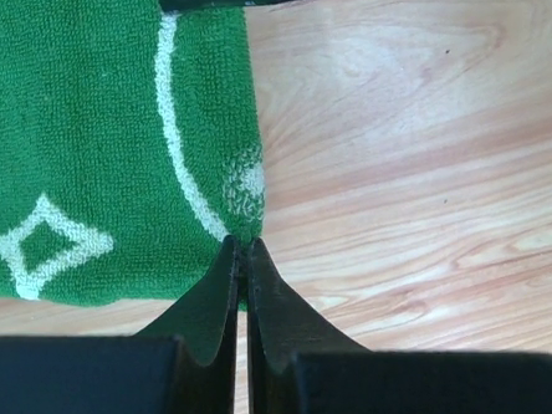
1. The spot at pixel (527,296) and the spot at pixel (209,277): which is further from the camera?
the spot at pixel (527,296)
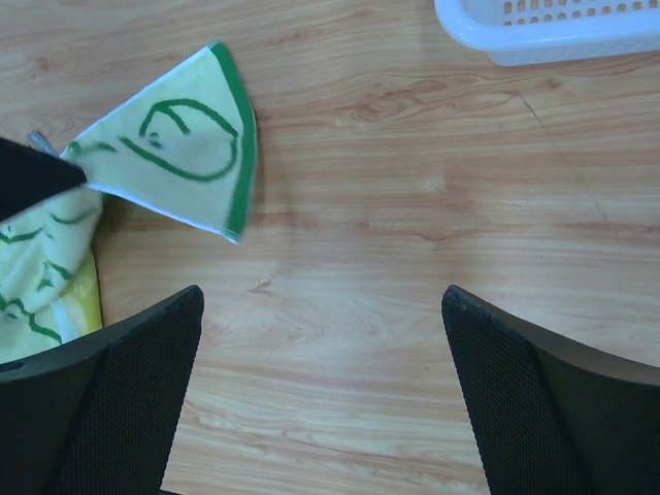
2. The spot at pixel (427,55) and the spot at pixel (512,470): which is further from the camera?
the spot at pixel (427,55)
